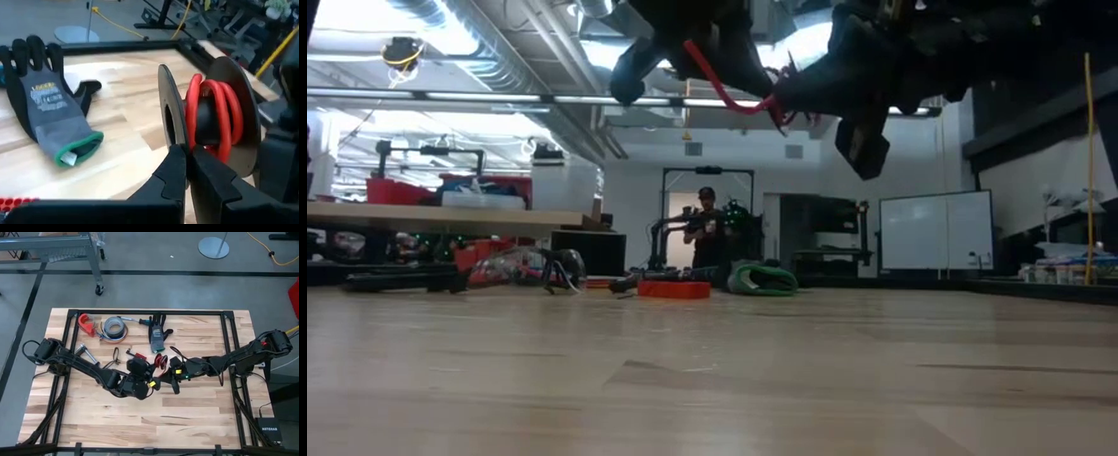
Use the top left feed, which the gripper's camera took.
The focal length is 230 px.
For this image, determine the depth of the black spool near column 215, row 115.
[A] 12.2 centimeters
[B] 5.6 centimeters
A
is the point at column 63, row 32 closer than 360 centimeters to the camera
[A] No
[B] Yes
B
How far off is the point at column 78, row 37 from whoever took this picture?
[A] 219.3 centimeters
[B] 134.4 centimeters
A
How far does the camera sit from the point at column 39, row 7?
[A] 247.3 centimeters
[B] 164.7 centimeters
A
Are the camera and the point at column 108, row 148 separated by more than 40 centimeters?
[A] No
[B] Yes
A
